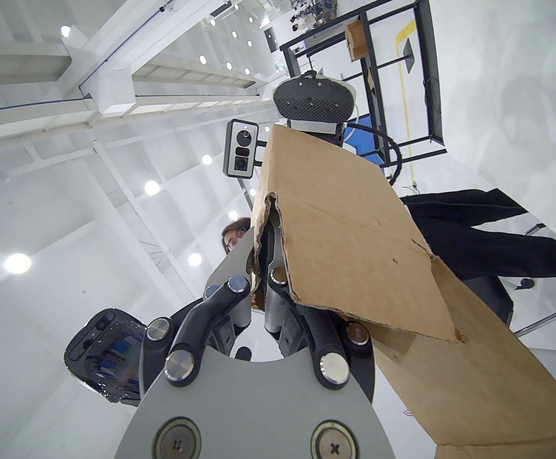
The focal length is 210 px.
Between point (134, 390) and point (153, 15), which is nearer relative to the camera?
point (134, 390)

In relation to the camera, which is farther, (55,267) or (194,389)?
(55,267)

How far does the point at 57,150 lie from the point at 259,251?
11.674ft

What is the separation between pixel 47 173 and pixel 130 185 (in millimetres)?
915

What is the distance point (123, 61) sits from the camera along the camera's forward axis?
2.315 m

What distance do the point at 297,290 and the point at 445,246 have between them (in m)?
0.764

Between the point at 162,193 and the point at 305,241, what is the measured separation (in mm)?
3861

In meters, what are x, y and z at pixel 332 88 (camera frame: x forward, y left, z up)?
(0.135, -0.045, 0.090)

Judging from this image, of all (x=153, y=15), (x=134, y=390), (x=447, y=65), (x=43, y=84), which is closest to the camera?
(x=447, y=65)

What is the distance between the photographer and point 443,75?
37.2 centimetres

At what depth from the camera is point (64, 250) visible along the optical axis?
2387 millimetres

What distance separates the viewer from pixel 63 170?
97.02 inches

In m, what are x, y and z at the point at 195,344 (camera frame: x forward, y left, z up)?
(0.064, 0.022, -0.038)

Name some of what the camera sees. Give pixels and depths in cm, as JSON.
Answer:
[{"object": "carton", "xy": [348, 235], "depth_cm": 8.6}]

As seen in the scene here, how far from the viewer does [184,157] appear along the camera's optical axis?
12.890 ft

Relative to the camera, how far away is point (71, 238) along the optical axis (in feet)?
8.063

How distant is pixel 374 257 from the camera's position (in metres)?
0.083

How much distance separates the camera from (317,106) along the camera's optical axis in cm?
14.8
